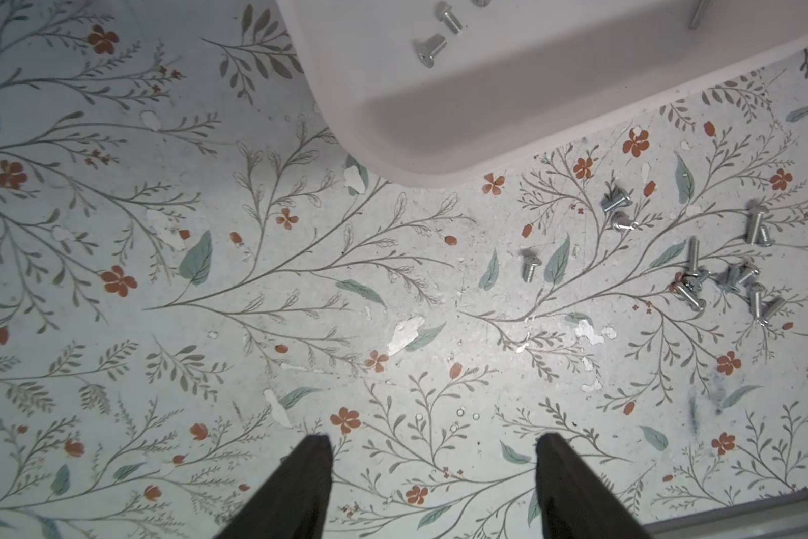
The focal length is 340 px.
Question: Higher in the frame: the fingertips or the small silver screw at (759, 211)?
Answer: the small silver screw at (759, 211)

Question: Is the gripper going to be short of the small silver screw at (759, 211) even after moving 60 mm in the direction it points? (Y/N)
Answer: Y

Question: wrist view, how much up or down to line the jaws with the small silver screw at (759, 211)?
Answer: up 14 mm

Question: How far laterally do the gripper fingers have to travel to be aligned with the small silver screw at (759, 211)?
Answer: right 205 mm

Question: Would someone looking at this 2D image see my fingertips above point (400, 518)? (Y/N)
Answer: Y

